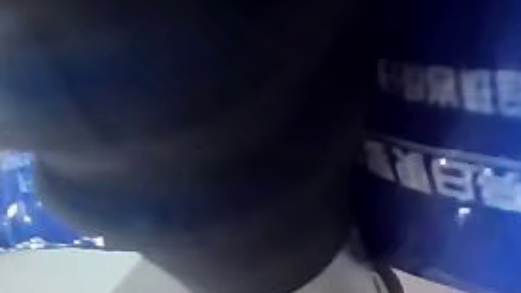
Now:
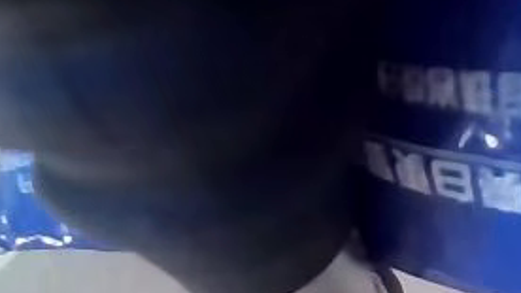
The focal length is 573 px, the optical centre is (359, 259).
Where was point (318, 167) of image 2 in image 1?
on the gripper
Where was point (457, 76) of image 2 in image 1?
on the gripper
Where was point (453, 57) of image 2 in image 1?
on the gripper
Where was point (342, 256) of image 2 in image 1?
on the gripper
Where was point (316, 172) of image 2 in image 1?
on the gripper
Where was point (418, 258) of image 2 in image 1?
on the gripper
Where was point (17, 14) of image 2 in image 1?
on the gripper
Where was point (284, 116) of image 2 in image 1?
on the gripper
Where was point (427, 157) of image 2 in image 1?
on the gripper
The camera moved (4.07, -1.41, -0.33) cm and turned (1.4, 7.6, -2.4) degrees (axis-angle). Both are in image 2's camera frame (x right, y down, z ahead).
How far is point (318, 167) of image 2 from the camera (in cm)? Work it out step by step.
In image 1: it moves with the camera, so can't triangulate
Estimated depth ≈ 7.0 cm
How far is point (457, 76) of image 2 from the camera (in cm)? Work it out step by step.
In image 1: it moves with the camera, so can't triangulate
Estimated depth ≈ 6.6 cm
